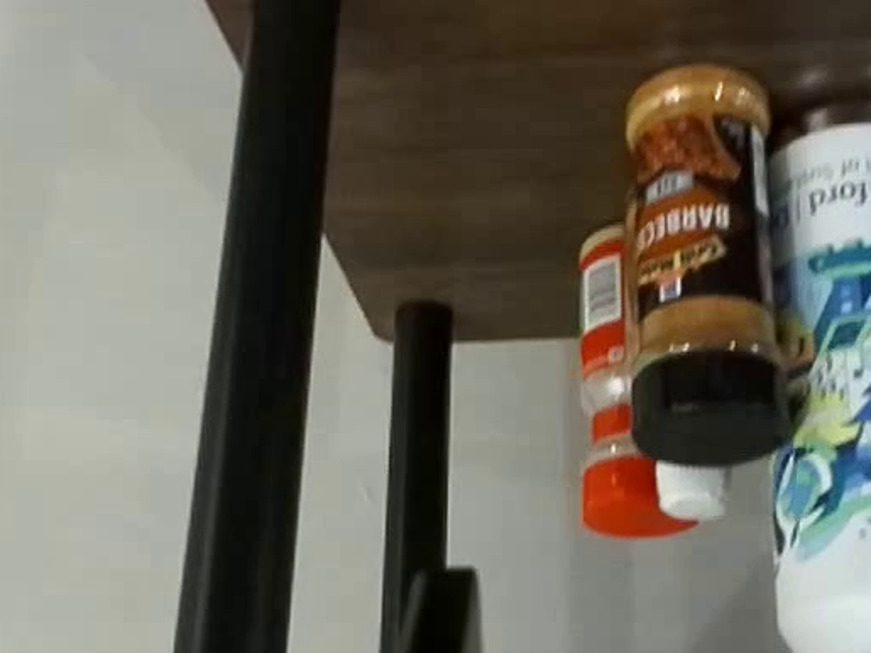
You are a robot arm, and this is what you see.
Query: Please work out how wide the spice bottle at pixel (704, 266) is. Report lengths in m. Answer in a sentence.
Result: To fit around the spice bottle at pixel (704, 266), the fingers should spread 0.048m.
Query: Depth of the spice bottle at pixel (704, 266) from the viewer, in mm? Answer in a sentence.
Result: The distance between the lens and the spice bottle at pixel (704, 266) is 431mm.
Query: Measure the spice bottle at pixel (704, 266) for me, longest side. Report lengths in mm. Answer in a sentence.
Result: Measured end to end, the spice bottle at pixel (704, 266) is approximately 147mm.
